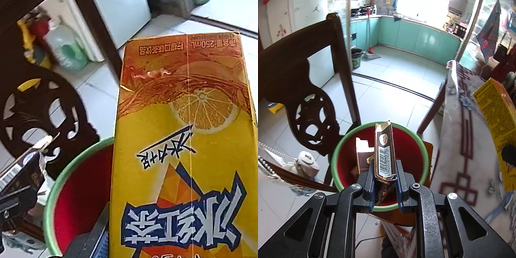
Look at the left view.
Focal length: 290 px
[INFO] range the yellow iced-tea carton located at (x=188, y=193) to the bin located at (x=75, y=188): 39 cm
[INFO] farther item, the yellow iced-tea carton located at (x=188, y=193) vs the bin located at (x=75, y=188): The bin
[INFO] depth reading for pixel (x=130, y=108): 12 cm
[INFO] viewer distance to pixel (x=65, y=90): 51 cm
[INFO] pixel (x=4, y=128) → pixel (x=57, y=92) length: 11 cm
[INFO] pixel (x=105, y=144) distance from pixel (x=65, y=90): 13 cm
